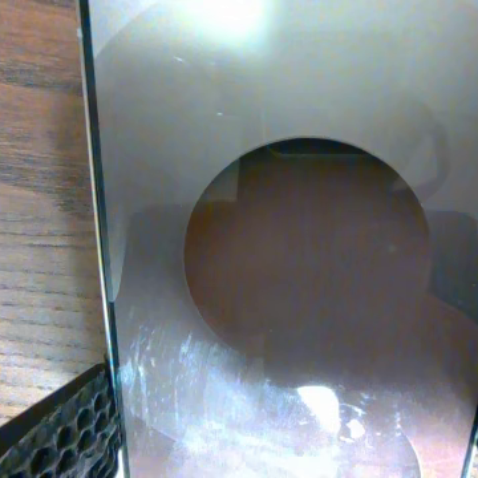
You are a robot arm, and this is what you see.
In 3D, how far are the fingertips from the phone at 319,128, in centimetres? Looks like 5.8 cm.
